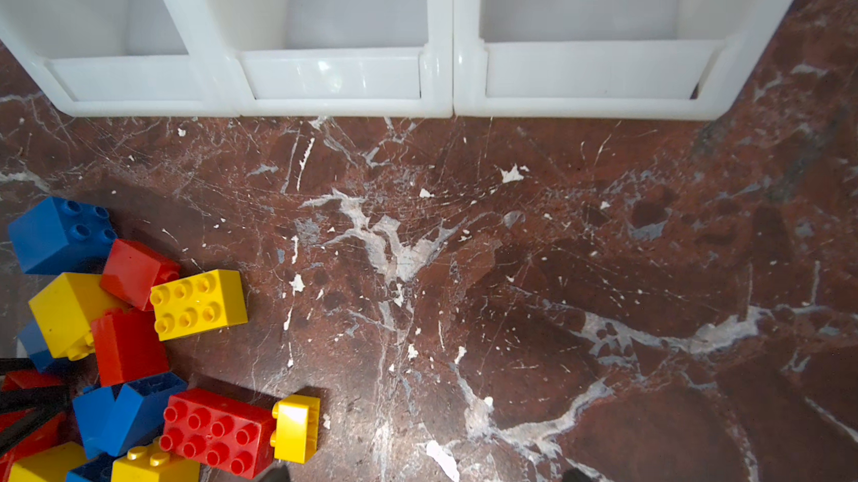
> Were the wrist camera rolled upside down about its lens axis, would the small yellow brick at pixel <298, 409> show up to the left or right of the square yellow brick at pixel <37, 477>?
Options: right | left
left
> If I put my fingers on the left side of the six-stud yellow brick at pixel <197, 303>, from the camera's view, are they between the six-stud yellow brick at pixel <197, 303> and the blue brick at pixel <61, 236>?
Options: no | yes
yes
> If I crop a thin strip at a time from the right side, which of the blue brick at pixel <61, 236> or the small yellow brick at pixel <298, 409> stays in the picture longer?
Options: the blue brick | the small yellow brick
the blue brick
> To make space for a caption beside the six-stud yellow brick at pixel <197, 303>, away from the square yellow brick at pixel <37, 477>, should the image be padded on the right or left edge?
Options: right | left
right
